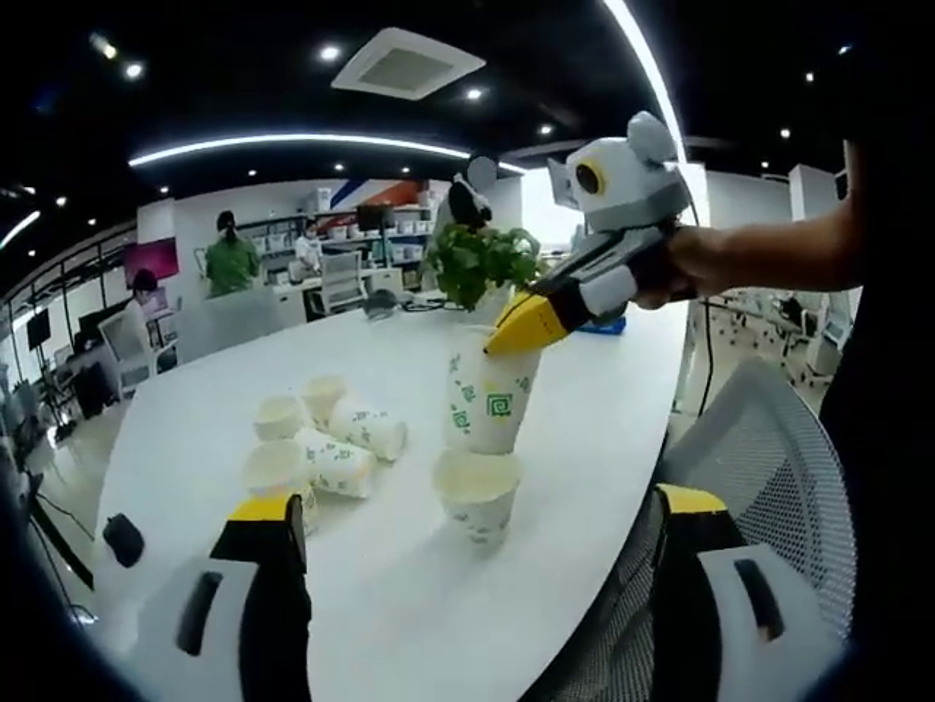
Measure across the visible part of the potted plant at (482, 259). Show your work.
Real span ≈ 26.8 cm
Endpoints: (448, 297), (508, 231)
Span in pixels = sqrt((508 - 448)^2 + (297 - 231)^2) = 89 px
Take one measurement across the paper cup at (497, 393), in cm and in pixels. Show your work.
Real span ≈ 5.5 cm
Endpoints: (447, 382), (526, 400)
Span in pixels = sqrt((526 - 447)^2 + (400 - 382)^2) = 81 px
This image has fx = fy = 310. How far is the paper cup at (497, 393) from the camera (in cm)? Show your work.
Distance = focal length * real span / span in pixels = 310 * 5.5 / 81 = 21.0 cm
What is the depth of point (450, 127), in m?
3.828
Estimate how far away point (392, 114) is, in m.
3.107
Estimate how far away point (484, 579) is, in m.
0.206
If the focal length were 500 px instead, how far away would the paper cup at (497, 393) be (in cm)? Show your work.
Distance = focal length * real span / span in pixels = 500 * 5.5 / 81 = 34.0 cm
